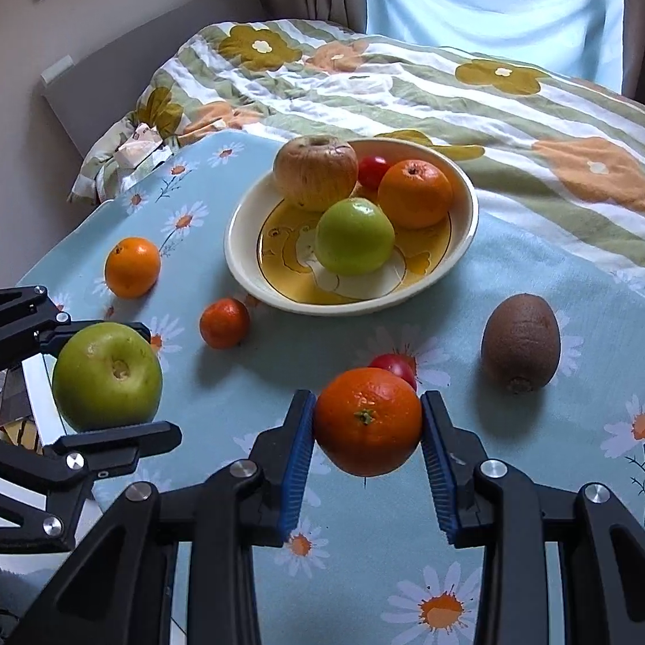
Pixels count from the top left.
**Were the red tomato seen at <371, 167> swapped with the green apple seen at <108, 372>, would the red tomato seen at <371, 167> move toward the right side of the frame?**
No.

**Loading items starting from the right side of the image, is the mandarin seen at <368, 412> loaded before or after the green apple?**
Before.

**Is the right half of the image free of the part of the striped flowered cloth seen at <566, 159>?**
No.

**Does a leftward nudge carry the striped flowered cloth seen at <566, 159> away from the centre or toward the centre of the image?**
Toward the centre.

